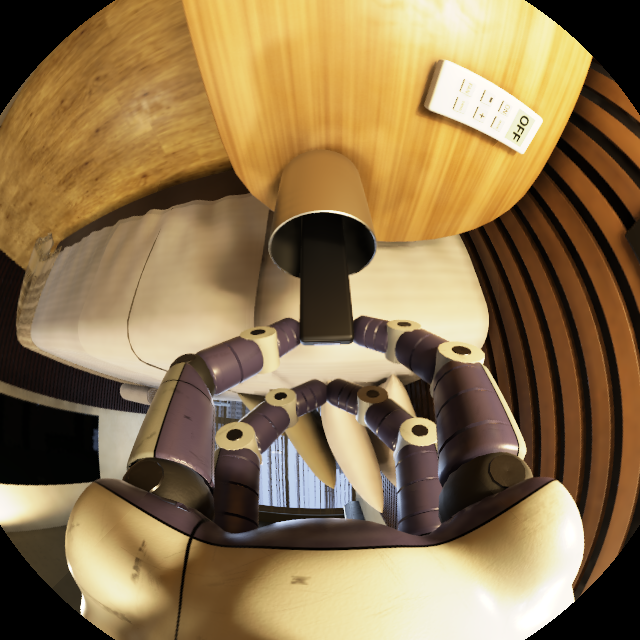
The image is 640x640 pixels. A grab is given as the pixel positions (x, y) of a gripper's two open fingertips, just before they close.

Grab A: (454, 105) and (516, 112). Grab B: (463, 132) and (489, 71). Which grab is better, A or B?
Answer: B

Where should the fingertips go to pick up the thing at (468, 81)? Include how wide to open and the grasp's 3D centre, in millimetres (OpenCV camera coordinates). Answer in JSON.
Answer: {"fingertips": [[473, 136], [499, 78]], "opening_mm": 79, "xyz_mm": [164, -208, 109]}

